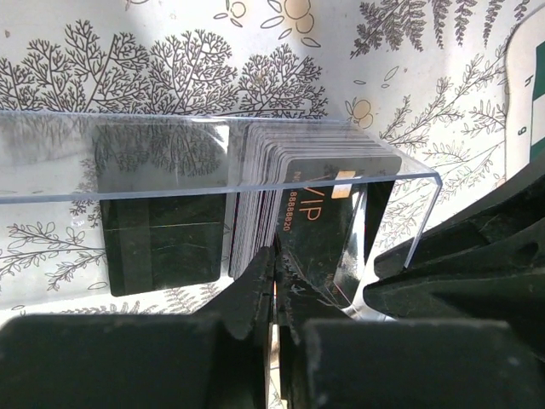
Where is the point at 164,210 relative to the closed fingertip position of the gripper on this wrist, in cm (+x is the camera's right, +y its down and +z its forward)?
(-4.9, -1.8, 1.5)

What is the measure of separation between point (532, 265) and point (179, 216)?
5.28 inches

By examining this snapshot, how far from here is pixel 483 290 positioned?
123mm

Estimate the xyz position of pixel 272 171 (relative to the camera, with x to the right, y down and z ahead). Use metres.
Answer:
(0.000, -0.012, 0.135)

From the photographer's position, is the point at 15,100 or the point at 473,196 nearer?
the point at 15,100

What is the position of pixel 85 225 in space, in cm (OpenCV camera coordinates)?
(-8.0, 0.9, 15.8)

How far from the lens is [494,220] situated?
0.441 feet

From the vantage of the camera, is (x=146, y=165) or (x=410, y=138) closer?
(x=146, y=165)

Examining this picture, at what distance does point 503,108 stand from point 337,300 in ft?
0.523

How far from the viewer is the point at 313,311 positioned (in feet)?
0.268

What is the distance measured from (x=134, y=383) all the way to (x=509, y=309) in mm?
133

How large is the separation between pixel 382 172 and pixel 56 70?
123mm

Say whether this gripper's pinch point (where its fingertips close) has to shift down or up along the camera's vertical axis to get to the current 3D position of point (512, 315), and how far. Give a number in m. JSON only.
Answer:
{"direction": "down", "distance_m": 0.018}

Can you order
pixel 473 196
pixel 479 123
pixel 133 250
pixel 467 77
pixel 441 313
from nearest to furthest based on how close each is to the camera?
pixel 441 313 < pixel 133 250 < pixel 467 77 < pixel 479 123 < pixel 473 196

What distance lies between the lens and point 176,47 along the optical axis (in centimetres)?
13.7

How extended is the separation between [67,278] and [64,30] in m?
0.105

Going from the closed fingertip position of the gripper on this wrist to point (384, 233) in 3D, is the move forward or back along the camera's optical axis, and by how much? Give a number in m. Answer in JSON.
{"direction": "forward", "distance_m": 0.091}

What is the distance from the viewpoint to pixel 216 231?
18.0 centimetres

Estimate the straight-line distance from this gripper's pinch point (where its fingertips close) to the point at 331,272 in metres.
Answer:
0.036

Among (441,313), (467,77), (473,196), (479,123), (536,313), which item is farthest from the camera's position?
(473,196)

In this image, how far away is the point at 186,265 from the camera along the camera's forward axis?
18.4 cm

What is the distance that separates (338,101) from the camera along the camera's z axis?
0.574 ft

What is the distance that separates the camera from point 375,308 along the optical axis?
0.529 feet

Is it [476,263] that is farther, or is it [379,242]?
[379,242]

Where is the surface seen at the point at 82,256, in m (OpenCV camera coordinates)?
(-0.086, 0.024, 0.166)

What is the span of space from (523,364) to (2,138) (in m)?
0.157

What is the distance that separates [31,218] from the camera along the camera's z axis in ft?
0.486
